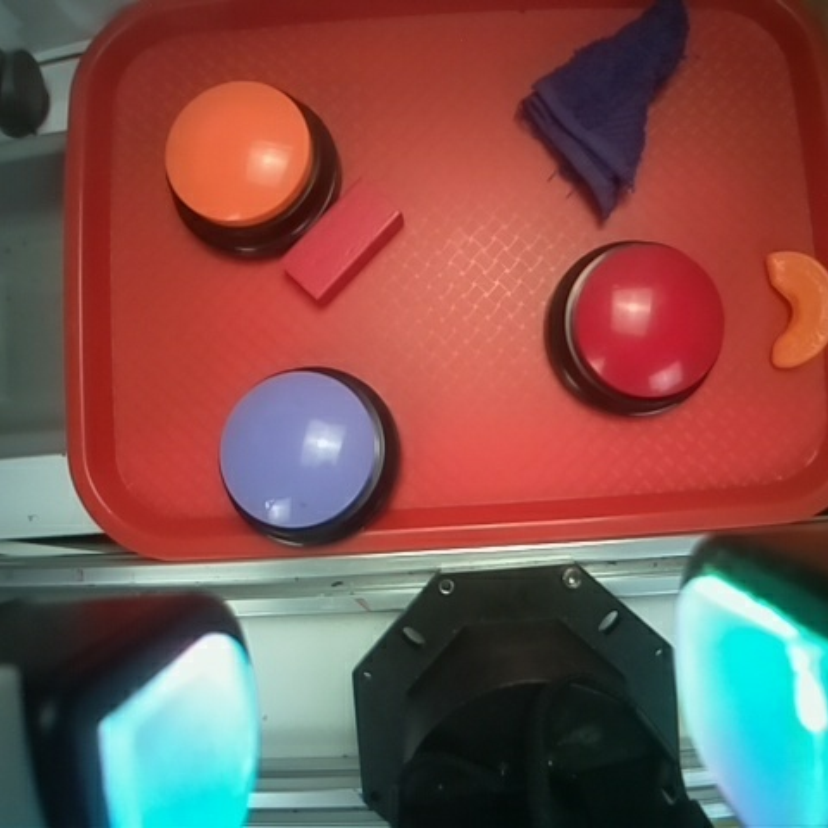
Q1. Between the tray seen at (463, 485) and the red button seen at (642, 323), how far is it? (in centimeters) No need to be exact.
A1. About 12 centimeters apart.

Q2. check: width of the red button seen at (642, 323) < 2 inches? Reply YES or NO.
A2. NO

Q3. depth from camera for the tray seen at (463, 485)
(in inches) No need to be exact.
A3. Depth: 12 inches.

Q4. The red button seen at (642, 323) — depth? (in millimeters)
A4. Close to 262 millimeters.

